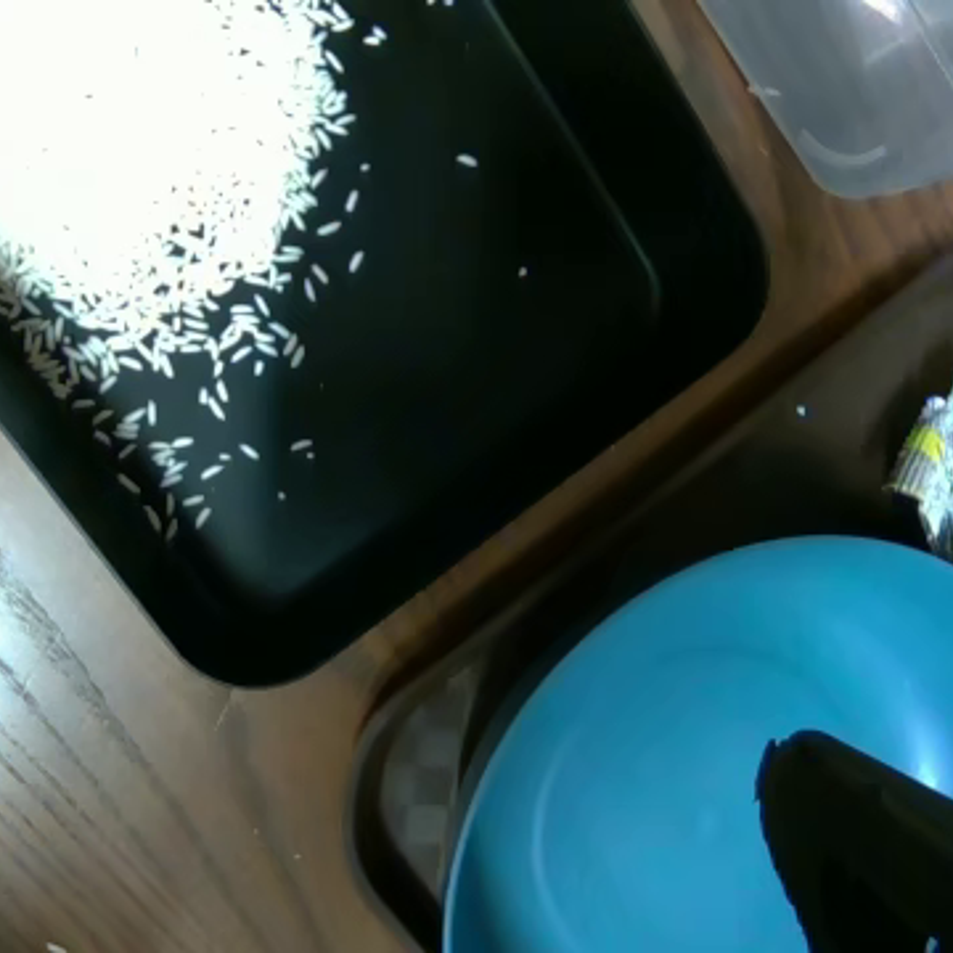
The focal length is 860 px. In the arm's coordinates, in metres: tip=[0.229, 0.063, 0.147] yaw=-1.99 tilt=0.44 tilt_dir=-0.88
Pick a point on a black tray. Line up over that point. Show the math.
Black tray: at (554, 292)
Going straight down, the gripper lands at: (246, 558)
Gap right in the image ≈ 0.091 m
Gap up in the image ≈ 0.078 m
Image right, in the arm's axes = (cos(yaw), sin(yaw)) = (cos(-1.99), sin(-1.99)) = (-0.407, -0.913)
Image up, in the arm's axes = (-sin(yaw), cos(yaw)) = (0.913, -0.407)
Move = gap right · image right + gap up · image up = 0.091 · (-0.407, -0.913) + 0.078 · (0.913, -0.407) = (0.034, -0.115) m
Goal = tip + move = (0.229, 0.063) + (0.034, -0.115) = (0.263, -0.052) m
Distance to move = √(0.034² + (-0.115)²) = 0.120 m
Lined up before the move (within 0.02 m)? 0.120 ≥ 0.02, so no
